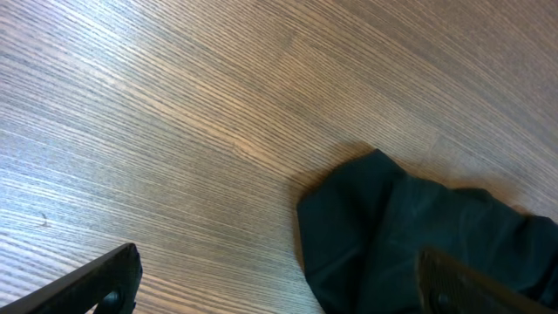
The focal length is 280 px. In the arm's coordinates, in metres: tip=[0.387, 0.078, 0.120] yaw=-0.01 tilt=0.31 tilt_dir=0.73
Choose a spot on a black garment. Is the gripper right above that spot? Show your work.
Black garment: pixel (378, 213)
Going straight down, the gripper lands at: (239, 159)
Gap right in the picture ≈ 0.123 m
Gap up in the picture ≈ -0.055 m
Picture right, in the arm's axes = (cos(yaw), sin(yaw)) = (cos(-0.01), sin(-0.01)) = (1.000, -0.010)
Picture up, in the arm's axes = (-sin(yaw), cos(yaw)) = (0.010, 1.000)
Move = gap right × picture right + gap up × picture up = 0.123 × (1.000, -0.010) + (-0.055) × (0.010, 1.000) = (0.122, -0.056) m
Goal = tip + move = (0.387, 0.078) + (0.122, -0.056) = (0.509, 0.022) m
Length of the move = √(0.122² + (-0.056)²) = 0.134 m
Lined up (within 0.02 m)? 0.134 ≥ 0.02, so no
